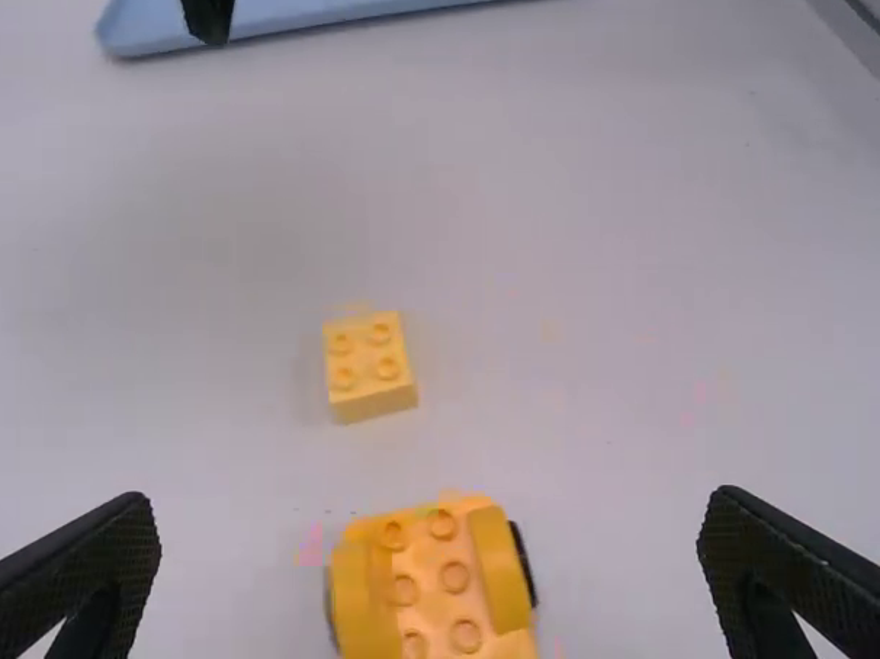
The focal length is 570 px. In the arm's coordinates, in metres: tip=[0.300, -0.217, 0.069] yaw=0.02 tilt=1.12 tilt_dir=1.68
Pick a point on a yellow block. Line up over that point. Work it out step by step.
Yellow block: at (368, 367)
Spot straight below the gripper: (483, 608)
Offset right in the picture: about -0.040 m
Offset up in the picture: about 0.087 m
Picture right, in the arm's axes = (cos(yaw), sin(yaw)) = (cos(0.02), sin(0.02)) = (1.000, 0.020)
Picture up, in the arm's axes = (-sin(yaw), cos(yaw)) = (-0.020, 1.000)
Move = offset right * picture right + offset up * picture up = -0.040 * (1.000, 0.020) + 0.087 * (-0.020, 1.000) = (-0.042, 0.086) m
New position = tip + move = (0.300, -0.217) + (-0.042, 0.086) = (0.258, -0.131) m
Length of the move = sqrt((-0.042)^2 + 0.086^2) = 0.096 m
Already lined up (within 0.02 m)? 0.096 >= 0.02, so no
